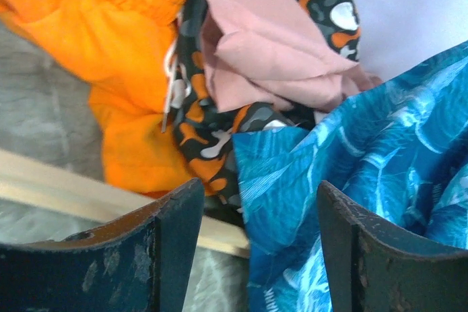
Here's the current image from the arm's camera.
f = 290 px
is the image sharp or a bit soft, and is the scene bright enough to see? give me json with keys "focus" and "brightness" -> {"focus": "a bit soft", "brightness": "bright enough to see"}
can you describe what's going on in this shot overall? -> a gripper with two dark fingers is held over a pile of crumpled cloth in several colours, including orange, pink, blue and a dark patterned piece. a pale strip runs across the grey surface on the left and under the pile.
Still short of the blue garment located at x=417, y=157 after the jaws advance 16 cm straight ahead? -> No
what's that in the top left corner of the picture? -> it's a crumpled piece of bright orange fabric.
